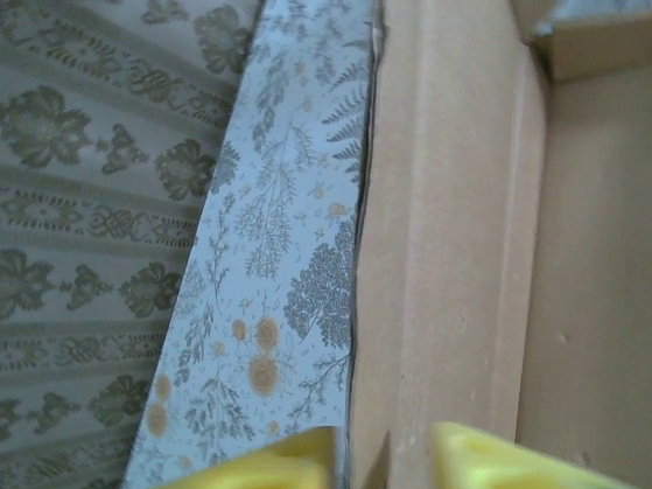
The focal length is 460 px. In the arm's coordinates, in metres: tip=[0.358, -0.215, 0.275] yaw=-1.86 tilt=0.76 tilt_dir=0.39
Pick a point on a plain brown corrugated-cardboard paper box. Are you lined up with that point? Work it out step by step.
Plain brown corrugated-cardboard paper box: pixel (591, 372)
Where the gripper would land if lowered straight down: (571, 366)
Error right in the image ≈ 0.013 m
Error up in the image ≈ -0.005 m
Image right, in the arm's axes = (cos(yaw), sin(yaw)) = (cos(-1.86), sin(-1.86)) = (-0.285, -0.958)
Image up, in the arm's axes = (-sin(yaw), cos(yaw)) = (0.958, -0.285)
Move = error right × image right + error up × image up = 0.013 × (-0.285, -0.958) + (-0.005) × (0.958, -0.285) = (-0.008, -0.011) m
Target = tip + move = (0.358, -0.215) + (-0.008, -0.011) = (0.350, -0.226) m
Length of the move = √((-0.008)² + (-0.011)²) = 0.014 m
Lined up (within 0.02 m)? 0.014 < 0.02, so yes
